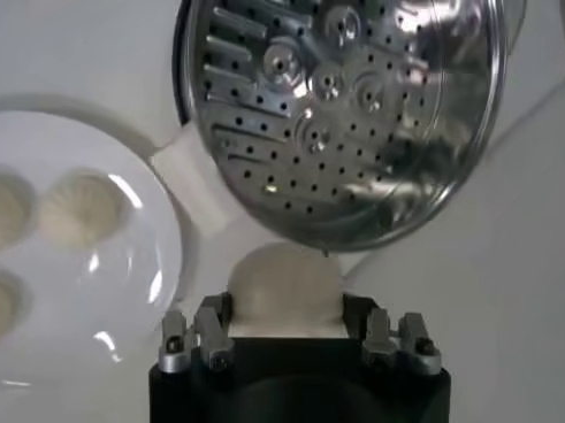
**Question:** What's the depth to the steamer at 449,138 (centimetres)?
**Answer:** It's roughly 39.3 cm from the lens.

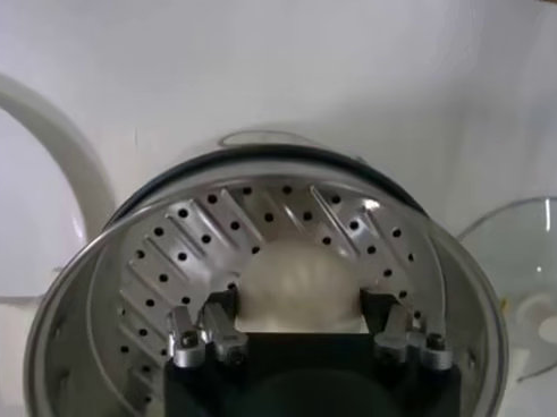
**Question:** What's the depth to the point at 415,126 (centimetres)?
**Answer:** It's roughly 41.1 cm from the lens.

